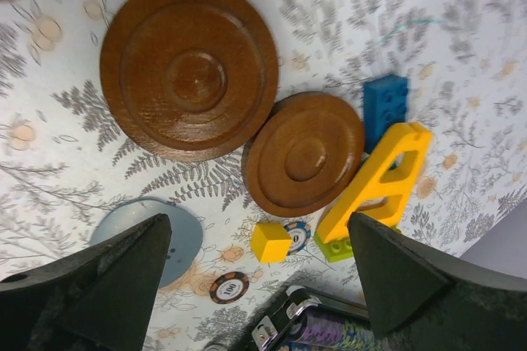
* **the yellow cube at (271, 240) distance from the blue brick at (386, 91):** 150 mm
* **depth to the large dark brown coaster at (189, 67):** 191 mm
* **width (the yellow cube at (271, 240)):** 37 mm
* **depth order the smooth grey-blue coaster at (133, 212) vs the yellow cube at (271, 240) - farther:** the yellow cube
